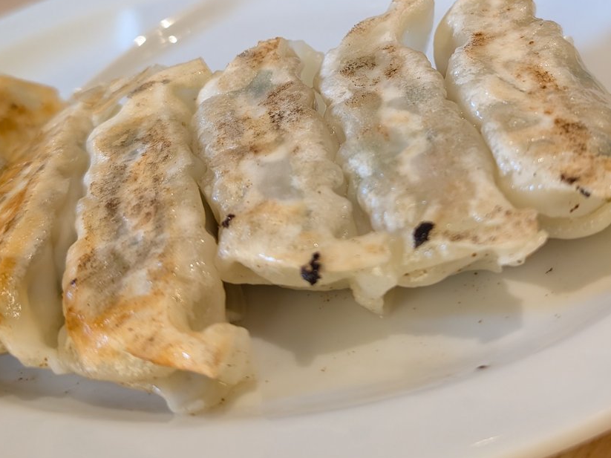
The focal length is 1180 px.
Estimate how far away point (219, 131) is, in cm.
26.4
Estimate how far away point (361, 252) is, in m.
0.226
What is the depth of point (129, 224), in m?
0.246
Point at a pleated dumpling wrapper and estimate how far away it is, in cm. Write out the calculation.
Pixel: (150, 256)
Endpoints: (144, 83), (172, 409)
Apparent size = √((172 − 144)² + (409 − 83)²) = 327 px
Actual size ≈ 6.6 cm
Distance from the camera = focal length × actual size ÷ apparent size = 1180 × 6.6 ÷ 327 = 23.8 cm
